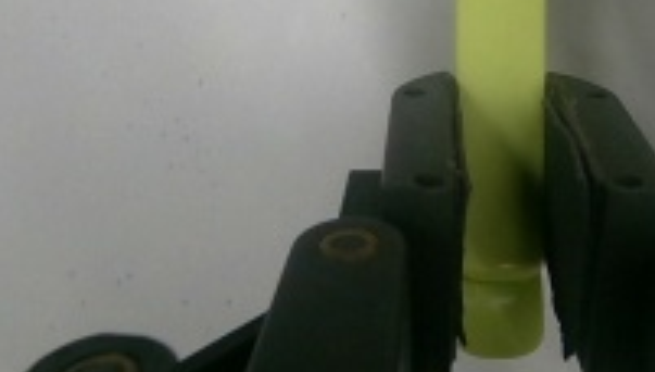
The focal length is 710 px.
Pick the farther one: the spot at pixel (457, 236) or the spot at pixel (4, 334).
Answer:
spot at pixel (4, 334)
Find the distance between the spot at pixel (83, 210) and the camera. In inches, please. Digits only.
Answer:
5.6
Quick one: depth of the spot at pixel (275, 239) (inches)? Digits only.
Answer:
5.3
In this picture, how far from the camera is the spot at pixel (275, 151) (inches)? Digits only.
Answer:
5.3
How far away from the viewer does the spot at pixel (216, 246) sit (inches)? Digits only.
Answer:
5.4
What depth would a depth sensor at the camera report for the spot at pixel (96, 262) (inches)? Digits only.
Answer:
5.6
